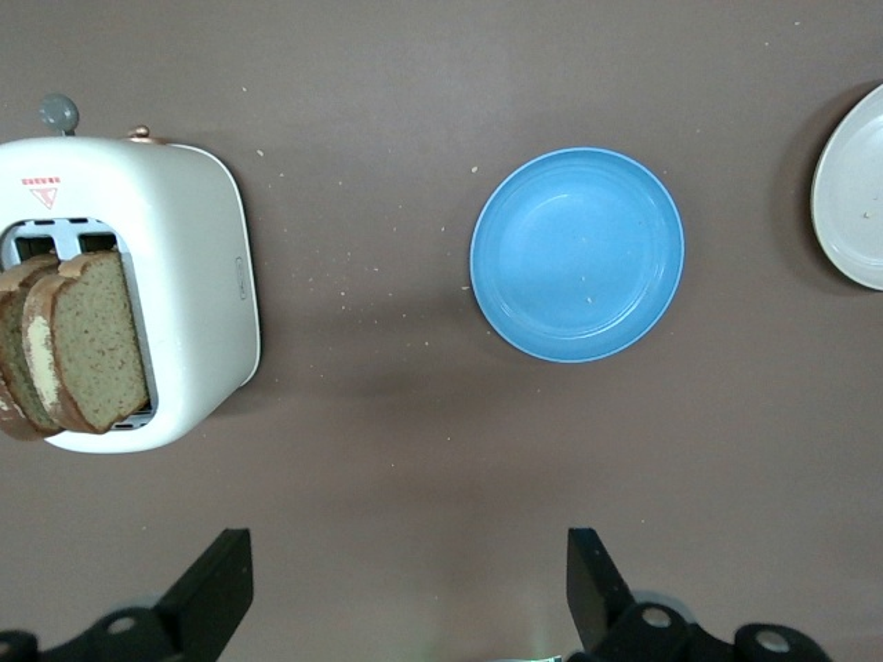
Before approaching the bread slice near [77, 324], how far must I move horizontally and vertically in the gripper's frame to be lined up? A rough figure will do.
8 in to the left / 2 in up
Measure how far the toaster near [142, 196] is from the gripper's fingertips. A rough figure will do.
Around 12 in
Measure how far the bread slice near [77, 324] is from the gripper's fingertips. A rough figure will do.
Around 11 in
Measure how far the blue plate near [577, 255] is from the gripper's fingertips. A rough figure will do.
Around 16 in
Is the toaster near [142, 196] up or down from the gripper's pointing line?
Up
